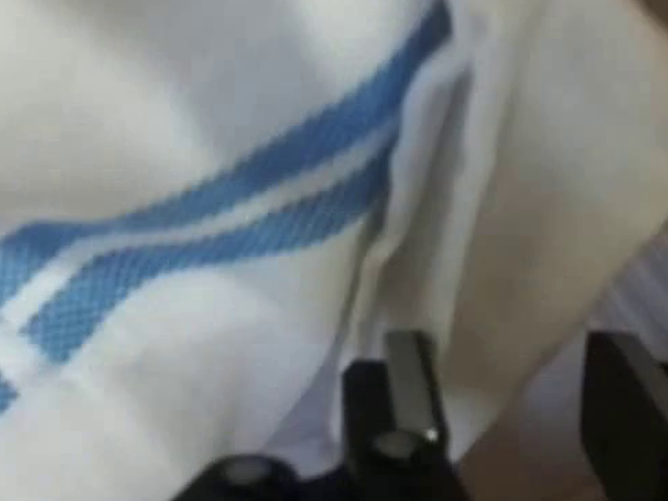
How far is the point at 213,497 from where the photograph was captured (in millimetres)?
113

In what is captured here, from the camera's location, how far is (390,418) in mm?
141

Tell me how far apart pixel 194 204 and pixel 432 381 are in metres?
0.046

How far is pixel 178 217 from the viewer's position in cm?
15.6

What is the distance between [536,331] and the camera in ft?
0.585

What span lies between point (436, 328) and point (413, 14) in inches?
2.01

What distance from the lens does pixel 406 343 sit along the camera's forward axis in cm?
16.0

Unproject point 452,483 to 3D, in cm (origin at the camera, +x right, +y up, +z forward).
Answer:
(1.4, -2.8, 12.0)

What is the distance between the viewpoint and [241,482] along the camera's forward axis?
0.377 feet

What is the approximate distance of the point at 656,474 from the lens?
143 mm

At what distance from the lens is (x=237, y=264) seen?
159mm

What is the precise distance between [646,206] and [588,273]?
0.015 meters

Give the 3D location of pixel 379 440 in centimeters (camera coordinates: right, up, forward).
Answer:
(0.6, -2.5, 12.9)

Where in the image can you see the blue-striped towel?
(212, 112)
